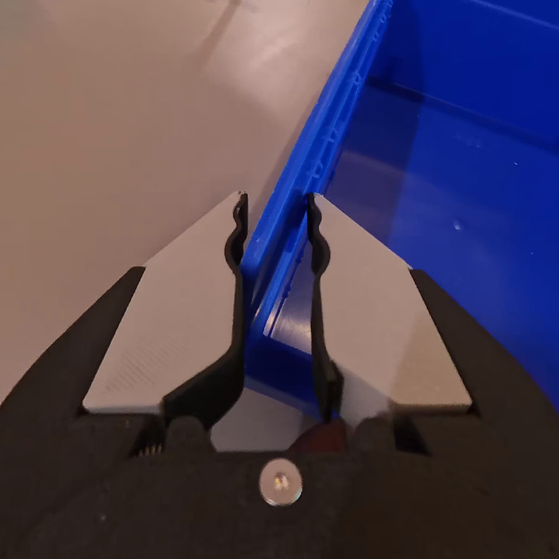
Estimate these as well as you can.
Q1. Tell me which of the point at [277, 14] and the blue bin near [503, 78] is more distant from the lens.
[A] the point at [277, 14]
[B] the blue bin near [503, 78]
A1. [A] the point at [277, 14]

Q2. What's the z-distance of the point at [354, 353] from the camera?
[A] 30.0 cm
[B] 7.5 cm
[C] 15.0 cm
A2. [B] 7.5 cm

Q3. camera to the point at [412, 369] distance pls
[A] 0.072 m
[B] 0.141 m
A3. [A] 0.072 m

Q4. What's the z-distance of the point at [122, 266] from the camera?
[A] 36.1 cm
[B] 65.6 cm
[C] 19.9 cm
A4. [C] 19.9 cm

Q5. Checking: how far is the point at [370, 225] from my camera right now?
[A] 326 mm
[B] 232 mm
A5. [B] 232 mm

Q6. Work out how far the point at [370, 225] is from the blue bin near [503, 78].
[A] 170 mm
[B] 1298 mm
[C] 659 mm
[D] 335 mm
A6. [A] 170 mm

